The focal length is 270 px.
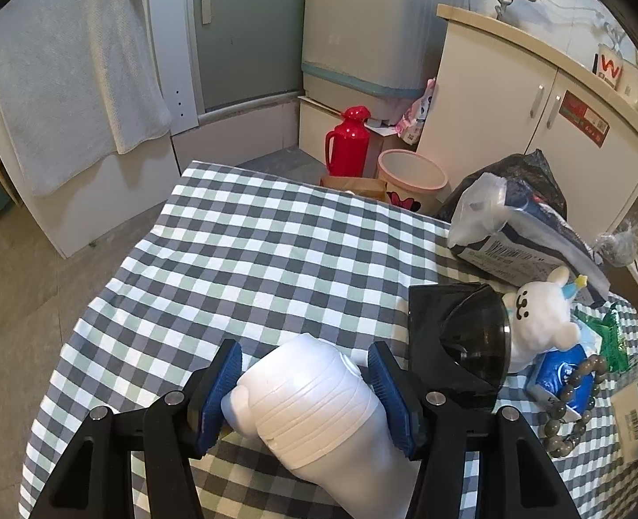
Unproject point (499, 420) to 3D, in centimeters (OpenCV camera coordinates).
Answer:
(5.7, 4.8, 5.9)

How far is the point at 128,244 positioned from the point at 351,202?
96.6 cm

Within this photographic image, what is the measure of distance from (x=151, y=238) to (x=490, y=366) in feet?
0.727

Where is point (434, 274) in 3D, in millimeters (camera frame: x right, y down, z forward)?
(80, 10, 177)

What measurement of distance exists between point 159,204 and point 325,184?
2.377ft

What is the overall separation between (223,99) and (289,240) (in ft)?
3.346

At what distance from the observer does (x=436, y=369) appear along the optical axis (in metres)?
0.106

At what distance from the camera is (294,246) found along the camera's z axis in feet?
0.577

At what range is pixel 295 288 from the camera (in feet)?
0.518

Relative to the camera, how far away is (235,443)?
0.102 metres

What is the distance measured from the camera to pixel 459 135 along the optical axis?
0.721 metres

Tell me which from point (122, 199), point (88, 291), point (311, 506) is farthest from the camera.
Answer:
point (122, 199)

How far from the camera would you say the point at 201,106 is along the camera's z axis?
0.857 metres

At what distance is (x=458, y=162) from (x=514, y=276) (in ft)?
2.532

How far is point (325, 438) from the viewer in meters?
0.066

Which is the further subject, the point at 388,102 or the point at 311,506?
the point at 388,102

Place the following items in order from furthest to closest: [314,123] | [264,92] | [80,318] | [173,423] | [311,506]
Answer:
[314,123] > [264,92] > [80,318] > [311,506] > [173,423]

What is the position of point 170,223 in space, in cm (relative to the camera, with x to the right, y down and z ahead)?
(-11.1, -2.9, 18.2)

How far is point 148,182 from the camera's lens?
87.3 cm

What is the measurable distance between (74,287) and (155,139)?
0.627 m

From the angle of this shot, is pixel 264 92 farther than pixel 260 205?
Yes

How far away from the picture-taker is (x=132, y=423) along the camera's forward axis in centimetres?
5.8
